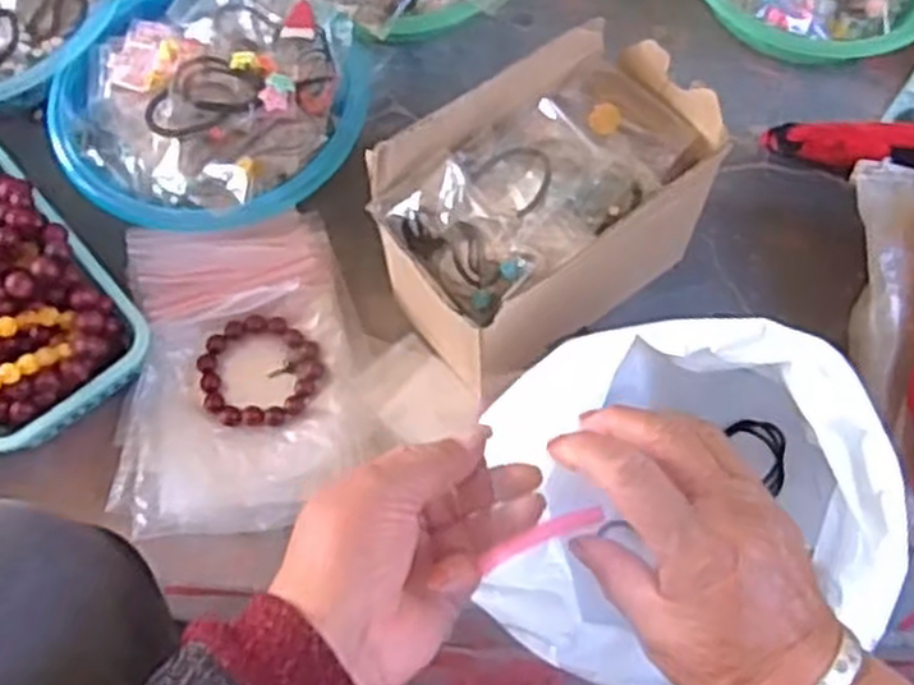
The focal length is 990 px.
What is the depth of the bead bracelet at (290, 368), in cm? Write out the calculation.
Edges: (196, 371), (328, 371)
True size ≈ 9.3 cm
Size in pixels = 328 − 196 = 132 px
Depth = focal length × true size / size in pixels = 990 × 9.3 / 132 = 69.8 cm
